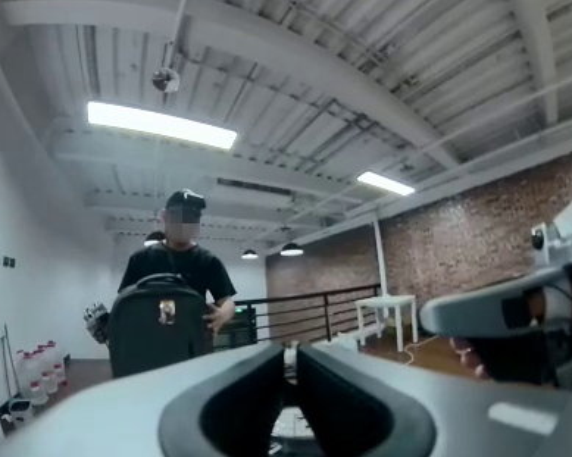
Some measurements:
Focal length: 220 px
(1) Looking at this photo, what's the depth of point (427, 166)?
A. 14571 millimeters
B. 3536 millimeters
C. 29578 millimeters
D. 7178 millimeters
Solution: B
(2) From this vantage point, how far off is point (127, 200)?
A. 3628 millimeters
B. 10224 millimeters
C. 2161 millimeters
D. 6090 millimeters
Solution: A
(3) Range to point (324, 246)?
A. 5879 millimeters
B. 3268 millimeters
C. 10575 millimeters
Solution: A
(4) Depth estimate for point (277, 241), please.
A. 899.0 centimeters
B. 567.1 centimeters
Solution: B
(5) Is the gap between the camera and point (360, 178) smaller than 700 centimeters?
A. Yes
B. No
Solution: A
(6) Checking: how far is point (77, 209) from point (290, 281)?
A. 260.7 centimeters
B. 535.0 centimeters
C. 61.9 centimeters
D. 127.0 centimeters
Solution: B
